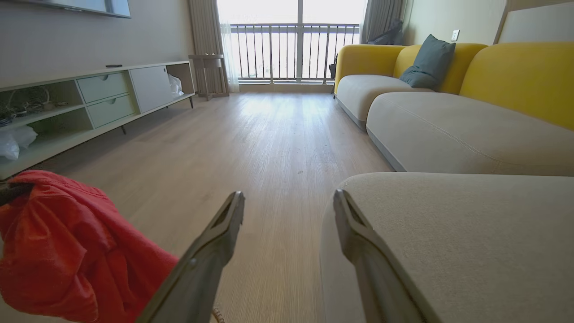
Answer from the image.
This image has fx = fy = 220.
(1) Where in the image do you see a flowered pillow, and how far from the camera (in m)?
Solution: not in this picture
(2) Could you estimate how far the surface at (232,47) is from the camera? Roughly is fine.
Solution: 3.3 metres
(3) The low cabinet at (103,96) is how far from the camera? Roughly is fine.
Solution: 1.4 metres
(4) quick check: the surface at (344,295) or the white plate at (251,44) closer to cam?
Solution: white plate not found
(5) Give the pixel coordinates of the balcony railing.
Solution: (291,52)
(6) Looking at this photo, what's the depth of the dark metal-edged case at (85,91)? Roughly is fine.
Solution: not in view
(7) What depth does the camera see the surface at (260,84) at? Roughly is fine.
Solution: 3.5 metres
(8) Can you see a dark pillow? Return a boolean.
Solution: true
